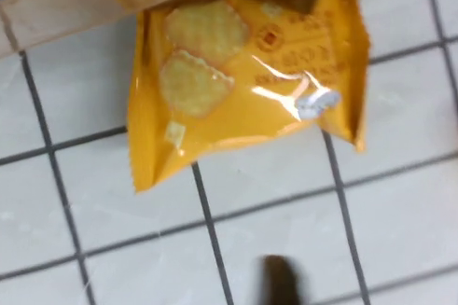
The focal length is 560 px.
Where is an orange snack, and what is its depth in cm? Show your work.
Location: (241, 74)
Edge pixels: (131, 86), (368, 40)
Apparent size = sqrt((368 - 131)^2 + (86 - 40)^2) = 241 px
Actual size: about 7.8 cm
Distance from the camera = focal length * actual size / apparent size = 560 * 7.8 / 241 = 18.1 cm
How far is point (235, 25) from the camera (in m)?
0.175
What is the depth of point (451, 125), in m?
0.204
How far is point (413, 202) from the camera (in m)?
0.206
